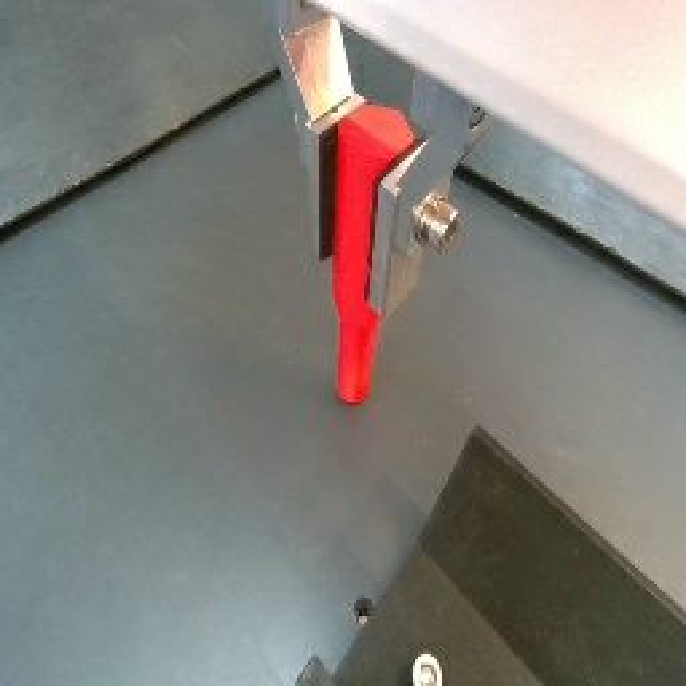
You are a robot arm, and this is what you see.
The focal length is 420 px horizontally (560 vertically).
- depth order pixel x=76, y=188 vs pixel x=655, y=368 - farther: Pixel x=76, y=188.
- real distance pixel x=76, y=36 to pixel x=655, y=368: 37.2 cm.
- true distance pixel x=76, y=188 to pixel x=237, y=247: 12.2 cm.
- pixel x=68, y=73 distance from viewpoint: 27.3 cm.
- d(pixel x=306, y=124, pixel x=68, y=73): 23.4 cm.
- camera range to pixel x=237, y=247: 25.1 cm.
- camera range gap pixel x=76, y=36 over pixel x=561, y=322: 5.7 cm.
